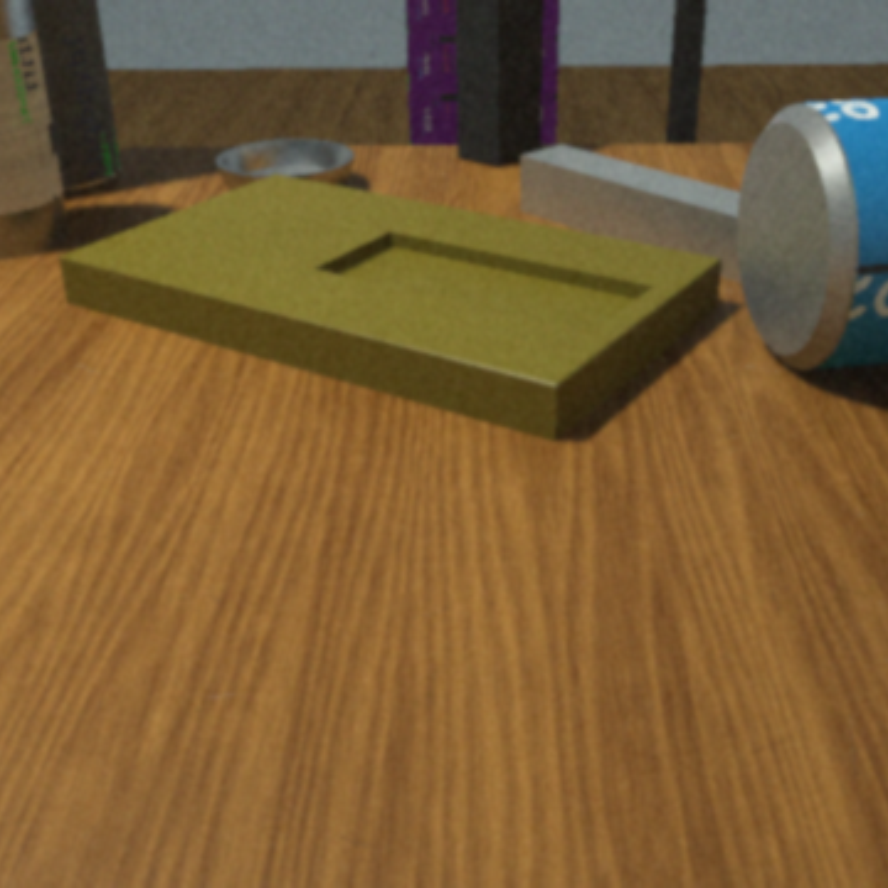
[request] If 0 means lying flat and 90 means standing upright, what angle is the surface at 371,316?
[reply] ~0 degrees
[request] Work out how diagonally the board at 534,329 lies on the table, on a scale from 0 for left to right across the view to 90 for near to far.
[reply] ~34 degrees
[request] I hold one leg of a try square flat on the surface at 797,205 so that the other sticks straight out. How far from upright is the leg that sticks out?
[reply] ~90 degrees
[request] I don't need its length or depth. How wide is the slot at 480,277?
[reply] ~3.7 cm
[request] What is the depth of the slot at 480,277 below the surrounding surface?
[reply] ~0.5 cm
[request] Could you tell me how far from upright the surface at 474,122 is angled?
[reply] ~0 degrees
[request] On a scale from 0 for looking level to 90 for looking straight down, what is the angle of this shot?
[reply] ~29 degrees
